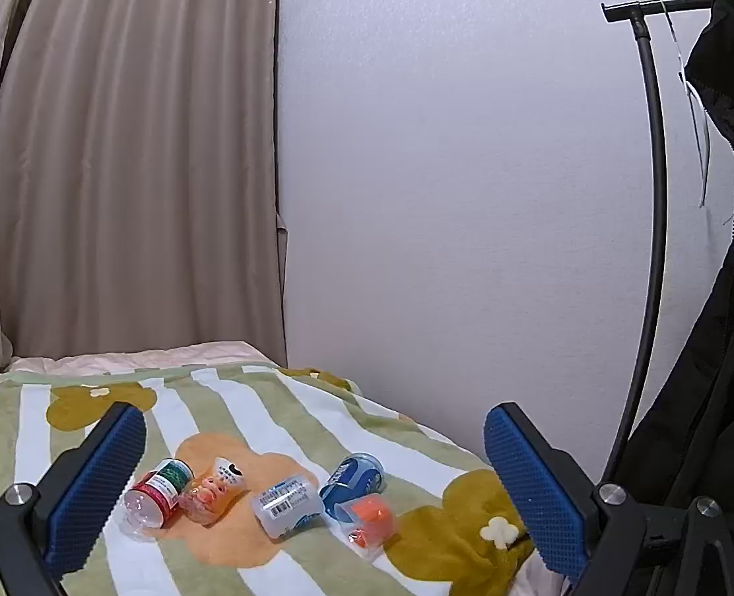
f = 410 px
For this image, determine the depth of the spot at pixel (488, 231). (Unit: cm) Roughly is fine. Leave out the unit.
68
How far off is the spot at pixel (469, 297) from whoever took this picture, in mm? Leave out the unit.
726
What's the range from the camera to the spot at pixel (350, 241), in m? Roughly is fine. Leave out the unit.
0.98
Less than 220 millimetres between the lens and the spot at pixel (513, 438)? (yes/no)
yes
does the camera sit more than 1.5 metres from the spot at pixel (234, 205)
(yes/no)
no
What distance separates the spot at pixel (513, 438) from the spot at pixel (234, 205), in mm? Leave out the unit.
1138
